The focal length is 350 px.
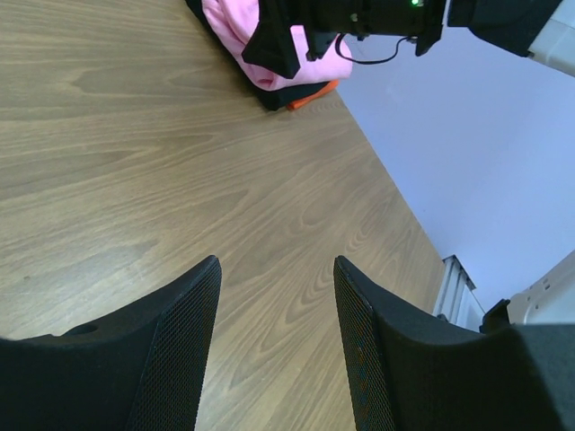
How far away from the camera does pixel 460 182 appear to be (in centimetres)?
71.5

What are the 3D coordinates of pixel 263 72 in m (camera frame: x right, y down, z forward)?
(-0.034, -0.189, 0.446)

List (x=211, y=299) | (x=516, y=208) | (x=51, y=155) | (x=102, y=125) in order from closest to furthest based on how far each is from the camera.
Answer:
(x=211, y=299), (x=51, y=155), (x=102, y=125), (x=516, y=208)

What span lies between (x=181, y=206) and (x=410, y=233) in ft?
1.650

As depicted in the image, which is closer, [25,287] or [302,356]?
[25,287]

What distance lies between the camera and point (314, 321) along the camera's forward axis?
0.380 metres

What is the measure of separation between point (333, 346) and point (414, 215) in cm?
47.4

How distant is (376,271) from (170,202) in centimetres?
33.3

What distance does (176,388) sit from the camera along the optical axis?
94 millimetres

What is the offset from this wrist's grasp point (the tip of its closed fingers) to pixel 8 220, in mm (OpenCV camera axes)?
(-171, -16, 69)

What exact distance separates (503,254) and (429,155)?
0.260 metres

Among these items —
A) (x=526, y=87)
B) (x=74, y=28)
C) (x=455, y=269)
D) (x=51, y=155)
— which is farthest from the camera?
(x=455, y=269)

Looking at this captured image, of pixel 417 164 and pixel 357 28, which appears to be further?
pixel 417 164

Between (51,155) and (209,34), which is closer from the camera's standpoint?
(51,155)

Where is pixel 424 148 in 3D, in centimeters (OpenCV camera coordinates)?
(27.7, -14.9, 72.3)

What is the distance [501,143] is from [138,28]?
2.080ft

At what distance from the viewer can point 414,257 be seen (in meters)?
0.656

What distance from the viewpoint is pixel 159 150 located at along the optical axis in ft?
1.084

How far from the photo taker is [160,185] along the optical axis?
0.314m

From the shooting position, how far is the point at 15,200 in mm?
226

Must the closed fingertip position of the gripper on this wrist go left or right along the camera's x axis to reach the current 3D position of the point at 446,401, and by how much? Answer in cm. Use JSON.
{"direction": "right", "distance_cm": 2.9}

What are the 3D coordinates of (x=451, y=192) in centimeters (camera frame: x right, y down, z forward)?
(33.6, -5.8, 72.9)

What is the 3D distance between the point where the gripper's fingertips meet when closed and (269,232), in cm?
24.2

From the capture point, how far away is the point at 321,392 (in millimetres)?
343

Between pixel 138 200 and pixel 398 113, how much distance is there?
594 millimetres

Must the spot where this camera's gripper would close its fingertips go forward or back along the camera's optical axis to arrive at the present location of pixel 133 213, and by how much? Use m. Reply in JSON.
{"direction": "forward", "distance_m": 0.133}

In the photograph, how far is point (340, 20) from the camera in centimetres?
31.8
